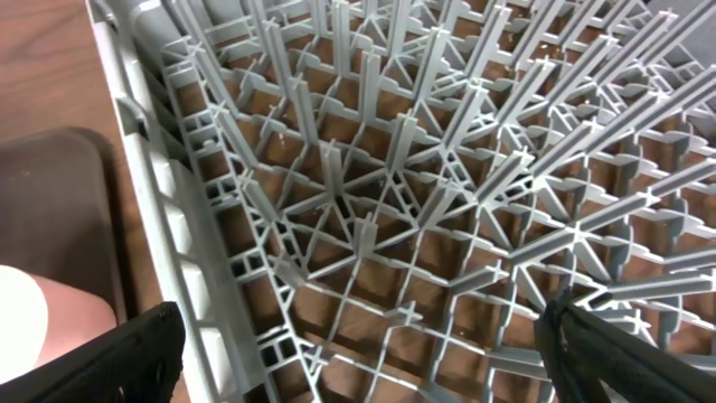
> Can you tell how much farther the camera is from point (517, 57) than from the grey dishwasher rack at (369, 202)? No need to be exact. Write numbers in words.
two inches
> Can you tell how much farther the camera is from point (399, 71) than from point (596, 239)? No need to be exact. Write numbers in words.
two inches
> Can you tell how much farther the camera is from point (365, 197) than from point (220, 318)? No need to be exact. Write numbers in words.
three inches
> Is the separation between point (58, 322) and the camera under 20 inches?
yes
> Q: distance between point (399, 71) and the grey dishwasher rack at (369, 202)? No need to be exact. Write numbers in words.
five inches
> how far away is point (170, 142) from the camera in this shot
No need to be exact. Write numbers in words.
ten inches
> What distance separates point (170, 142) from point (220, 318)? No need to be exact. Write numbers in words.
five inches
